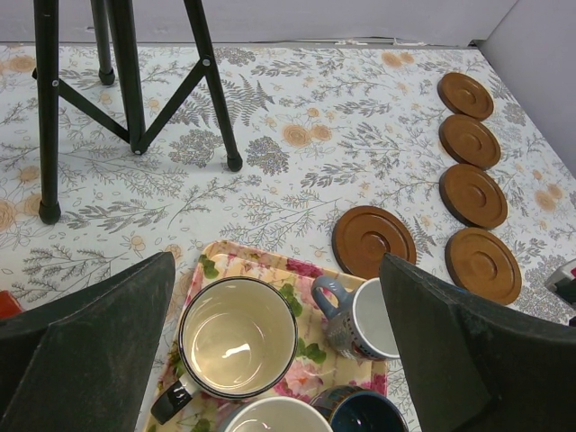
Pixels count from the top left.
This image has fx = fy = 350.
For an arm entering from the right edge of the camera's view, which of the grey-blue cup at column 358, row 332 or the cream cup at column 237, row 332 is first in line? the grey-blue cup
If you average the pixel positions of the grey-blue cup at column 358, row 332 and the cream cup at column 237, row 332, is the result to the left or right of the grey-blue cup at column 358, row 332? left
